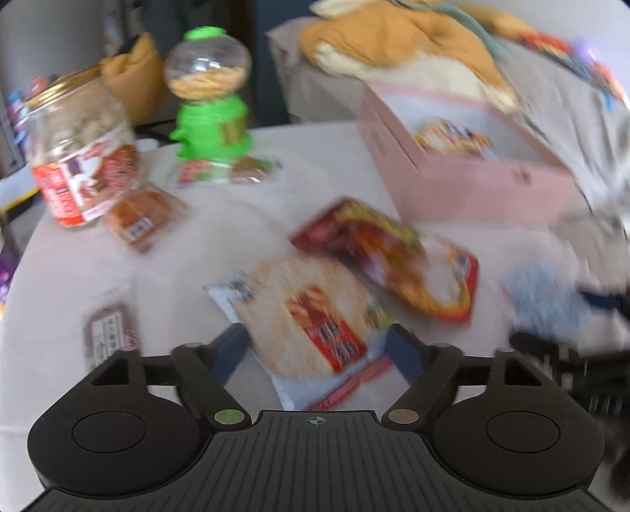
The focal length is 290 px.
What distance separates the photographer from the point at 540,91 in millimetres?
616

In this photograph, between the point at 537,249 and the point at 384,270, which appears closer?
the point at 384,270

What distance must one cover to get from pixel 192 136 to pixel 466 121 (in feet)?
1.17

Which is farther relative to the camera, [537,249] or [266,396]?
[537,249]

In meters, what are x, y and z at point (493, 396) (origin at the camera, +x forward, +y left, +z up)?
(0.062, -0.047, -0.036)

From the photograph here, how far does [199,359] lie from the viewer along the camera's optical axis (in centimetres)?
8.4

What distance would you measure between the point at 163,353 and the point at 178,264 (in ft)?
0.23

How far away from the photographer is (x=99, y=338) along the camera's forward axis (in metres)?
0.15

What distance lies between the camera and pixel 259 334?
0.14 metres

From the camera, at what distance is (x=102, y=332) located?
0.506ft

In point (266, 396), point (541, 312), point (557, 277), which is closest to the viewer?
point (266, 396)

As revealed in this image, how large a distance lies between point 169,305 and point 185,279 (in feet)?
0.07

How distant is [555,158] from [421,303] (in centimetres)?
25.1

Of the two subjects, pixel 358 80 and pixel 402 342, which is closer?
pixel 402 342

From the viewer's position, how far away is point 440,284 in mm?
177

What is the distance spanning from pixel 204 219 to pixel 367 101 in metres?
0.23

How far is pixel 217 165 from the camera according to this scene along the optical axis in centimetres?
27.5

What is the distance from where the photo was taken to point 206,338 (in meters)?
0.16

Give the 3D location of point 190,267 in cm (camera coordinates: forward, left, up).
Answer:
(19.6, 8.9, -0.5)

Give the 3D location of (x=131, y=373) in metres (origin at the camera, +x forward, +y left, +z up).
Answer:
(0.069, 0.054, -0.033)

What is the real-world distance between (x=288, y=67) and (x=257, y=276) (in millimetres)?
1176

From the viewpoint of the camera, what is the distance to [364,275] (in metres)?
0.18

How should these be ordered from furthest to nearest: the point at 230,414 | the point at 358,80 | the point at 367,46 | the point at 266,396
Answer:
the point at 358,80
the point at 367,46
the point at 266,396
the point at 230,414
